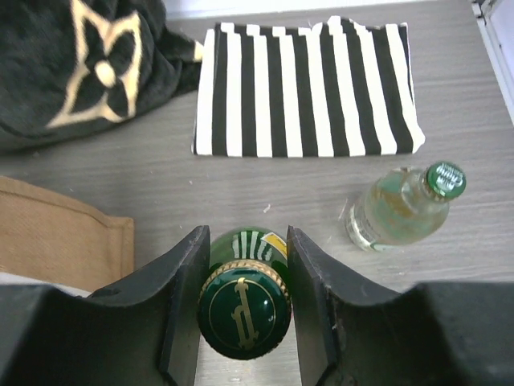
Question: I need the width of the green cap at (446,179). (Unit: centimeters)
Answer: Approximately 2.6 centimeters.

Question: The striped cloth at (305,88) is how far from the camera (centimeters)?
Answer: Approximately 42.4 centimeters.

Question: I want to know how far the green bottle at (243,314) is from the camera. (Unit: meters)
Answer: Approximately 0.091 meters.

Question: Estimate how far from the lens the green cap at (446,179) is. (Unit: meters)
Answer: Approximately 0.214 meters.

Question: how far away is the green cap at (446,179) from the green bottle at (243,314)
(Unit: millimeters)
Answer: Approximately 188 millimeters.

